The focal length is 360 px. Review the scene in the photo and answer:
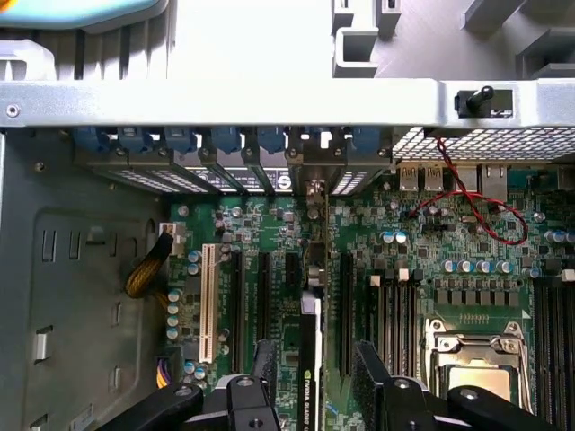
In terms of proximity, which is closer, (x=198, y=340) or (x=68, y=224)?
(x=68, y=224)

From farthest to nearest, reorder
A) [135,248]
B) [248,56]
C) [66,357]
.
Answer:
[248,56], [135,248], [66,357]

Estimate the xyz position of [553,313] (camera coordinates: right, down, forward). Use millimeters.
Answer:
(196, 69, 256)

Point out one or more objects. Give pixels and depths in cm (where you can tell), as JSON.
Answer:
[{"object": "graphics card", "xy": [308, 378]}, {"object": "green motherboard", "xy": [422, 248], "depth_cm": 26.6}, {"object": "processor socket", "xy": [473, 359], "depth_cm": 25.4}]

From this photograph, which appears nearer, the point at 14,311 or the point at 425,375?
the point at 14,311

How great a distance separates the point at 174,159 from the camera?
169 mm

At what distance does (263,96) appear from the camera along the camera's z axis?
122mm

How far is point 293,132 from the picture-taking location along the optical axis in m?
0.164

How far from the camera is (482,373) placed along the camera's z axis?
0.252 meters

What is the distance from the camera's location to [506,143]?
192 mm

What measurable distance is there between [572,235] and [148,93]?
30.0cm

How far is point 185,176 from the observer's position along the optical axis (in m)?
0.202

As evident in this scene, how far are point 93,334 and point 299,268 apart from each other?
14.0cm

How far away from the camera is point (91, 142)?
0.511ft

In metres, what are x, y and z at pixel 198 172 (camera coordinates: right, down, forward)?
(-0.049, -0.026, 0.195)

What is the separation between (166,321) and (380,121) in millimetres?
233

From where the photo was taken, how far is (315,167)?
168 millimetres

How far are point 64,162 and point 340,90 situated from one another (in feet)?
0.423
